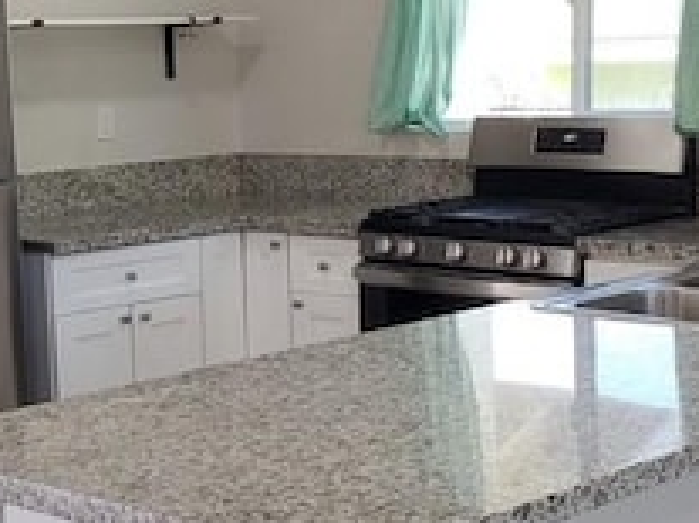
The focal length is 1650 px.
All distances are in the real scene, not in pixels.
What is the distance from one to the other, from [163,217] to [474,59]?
1.06 m

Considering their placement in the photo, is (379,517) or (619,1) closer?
(379,517)

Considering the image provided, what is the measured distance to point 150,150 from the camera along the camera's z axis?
17.7 feet

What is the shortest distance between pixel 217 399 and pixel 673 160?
246 cm

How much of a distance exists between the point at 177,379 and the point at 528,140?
250cm

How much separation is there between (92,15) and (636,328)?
278 cm

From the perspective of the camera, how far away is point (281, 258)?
4.81 metres

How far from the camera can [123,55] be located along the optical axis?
528 centimetres

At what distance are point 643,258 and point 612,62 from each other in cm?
95

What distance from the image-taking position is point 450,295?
4.39 meters

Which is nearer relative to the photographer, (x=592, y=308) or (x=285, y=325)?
(x=592, y=308)

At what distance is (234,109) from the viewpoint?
18.6 ft

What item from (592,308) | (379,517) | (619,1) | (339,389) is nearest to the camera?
(379,517)

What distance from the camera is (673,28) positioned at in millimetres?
4635

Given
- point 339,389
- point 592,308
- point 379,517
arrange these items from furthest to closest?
point 592,308 → point 339,389 → point 379,517

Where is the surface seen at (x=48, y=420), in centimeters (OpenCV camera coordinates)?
(-41, 22, 224)

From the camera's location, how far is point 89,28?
515cm

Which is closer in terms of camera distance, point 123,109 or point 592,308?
point 592,308

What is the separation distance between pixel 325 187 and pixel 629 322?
2.57m

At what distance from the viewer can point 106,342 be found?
4546mm

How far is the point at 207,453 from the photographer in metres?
2.05

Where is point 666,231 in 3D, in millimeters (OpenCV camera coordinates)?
(789, -77, 4248)

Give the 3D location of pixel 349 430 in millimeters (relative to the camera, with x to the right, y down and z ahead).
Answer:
(-2, 221, 2182)
